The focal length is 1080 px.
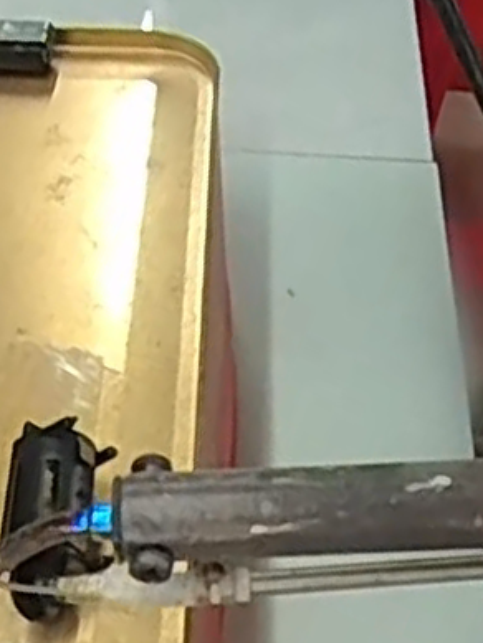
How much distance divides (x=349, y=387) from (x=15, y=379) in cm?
12.0

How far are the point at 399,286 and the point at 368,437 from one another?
0.060m

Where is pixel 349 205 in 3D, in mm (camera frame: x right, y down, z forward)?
(37, -40, 370)

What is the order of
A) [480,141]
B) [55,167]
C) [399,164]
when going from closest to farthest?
[55,167], [399,164], [480,141]

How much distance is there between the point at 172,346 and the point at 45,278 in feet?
0.128

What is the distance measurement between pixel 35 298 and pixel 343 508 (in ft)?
0.382

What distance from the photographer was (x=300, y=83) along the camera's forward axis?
0.436 meters

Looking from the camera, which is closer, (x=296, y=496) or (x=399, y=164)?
(x=296, y=496)

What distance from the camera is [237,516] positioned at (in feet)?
0.520

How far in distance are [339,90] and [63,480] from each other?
26.1cm

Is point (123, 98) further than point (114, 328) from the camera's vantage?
Yes

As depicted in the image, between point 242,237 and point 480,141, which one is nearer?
point 242,237

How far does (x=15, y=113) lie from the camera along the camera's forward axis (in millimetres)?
298

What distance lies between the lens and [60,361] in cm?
23.5

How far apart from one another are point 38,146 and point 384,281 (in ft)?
0.398

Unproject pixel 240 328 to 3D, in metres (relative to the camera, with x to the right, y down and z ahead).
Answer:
(0.000, 0.002, 0.324)

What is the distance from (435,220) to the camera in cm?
36.6

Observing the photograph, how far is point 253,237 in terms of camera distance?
0.347 metres

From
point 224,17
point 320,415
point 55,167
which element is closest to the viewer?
point 55,167

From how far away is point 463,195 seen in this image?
163.0cm

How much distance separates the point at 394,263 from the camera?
1.160ft

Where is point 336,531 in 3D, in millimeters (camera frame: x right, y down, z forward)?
(14, 30, 159)

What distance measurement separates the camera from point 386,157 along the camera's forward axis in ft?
1.259
